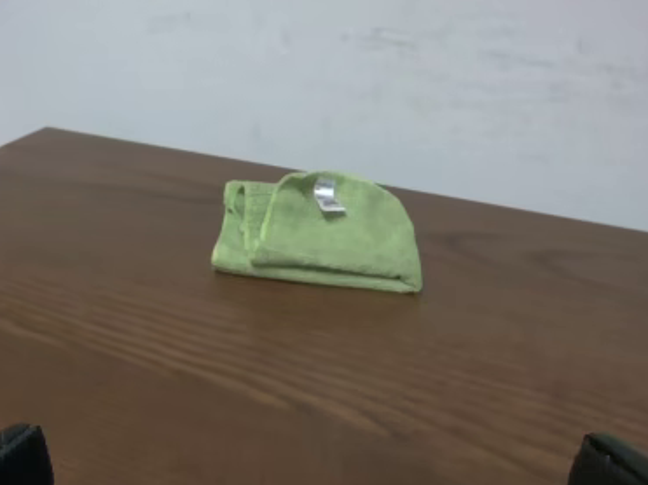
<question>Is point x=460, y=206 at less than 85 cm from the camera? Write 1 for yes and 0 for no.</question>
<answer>1</answer>
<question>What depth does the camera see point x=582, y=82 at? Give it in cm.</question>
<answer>56.6 cm.</answer>
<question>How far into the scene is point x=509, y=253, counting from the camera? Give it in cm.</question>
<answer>51.3 cm.</answer>
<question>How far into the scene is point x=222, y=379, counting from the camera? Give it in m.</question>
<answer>0.350 m.</answer>
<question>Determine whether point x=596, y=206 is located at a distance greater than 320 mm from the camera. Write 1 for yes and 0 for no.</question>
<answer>1</answer>
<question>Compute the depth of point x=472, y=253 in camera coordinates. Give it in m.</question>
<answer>0.509 m.</answer>
